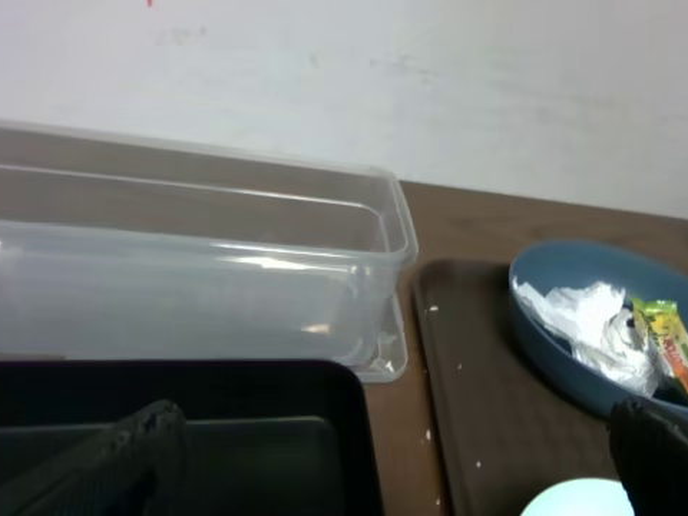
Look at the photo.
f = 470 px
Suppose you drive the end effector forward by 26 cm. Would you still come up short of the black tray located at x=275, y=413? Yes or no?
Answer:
no
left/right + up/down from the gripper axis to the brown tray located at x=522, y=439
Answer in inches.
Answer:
The in-plane displacement from the gripper axis to the brown tray located at x=522, y=439 amounts to 3.2 in right and 6.5 in down.
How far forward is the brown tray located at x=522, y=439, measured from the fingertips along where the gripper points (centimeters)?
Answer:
The brown tray located at x=522, y=439 is 14.7 cm ahead.
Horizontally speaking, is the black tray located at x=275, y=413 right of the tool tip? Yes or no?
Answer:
no
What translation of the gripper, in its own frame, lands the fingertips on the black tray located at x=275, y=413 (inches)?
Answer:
It's 2.8 in left, 5.3 in down and 5.5 in forward.
